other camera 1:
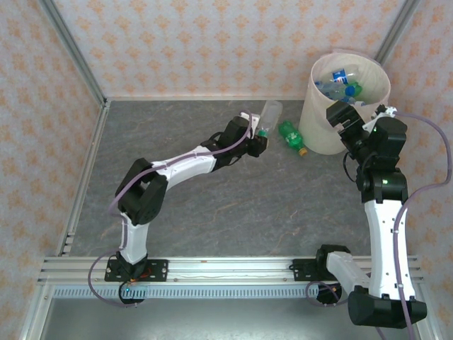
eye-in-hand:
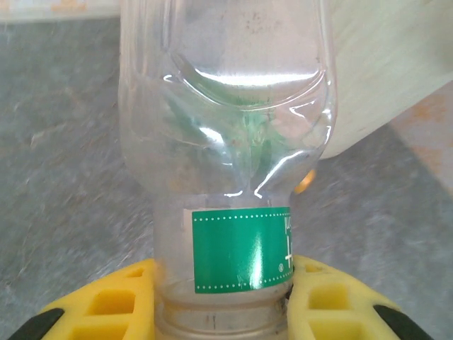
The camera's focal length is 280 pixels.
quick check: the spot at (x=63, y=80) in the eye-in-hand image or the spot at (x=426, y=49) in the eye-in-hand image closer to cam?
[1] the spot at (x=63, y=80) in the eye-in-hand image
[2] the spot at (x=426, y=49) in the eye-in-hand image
2
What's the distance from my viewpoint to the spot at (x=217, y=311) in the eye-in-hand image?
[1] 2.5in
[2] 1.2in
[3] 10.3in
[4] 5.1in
1
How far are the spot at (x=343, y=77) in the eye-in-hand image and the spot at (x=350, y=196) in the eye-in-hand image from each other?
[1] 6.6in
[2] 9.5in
1
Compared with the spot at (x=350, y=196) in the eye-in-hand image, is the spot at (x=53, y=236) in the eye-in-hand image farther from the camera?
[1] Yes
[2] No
2
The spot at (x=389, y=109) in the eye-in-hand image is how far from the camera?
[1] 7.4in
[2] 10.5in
2
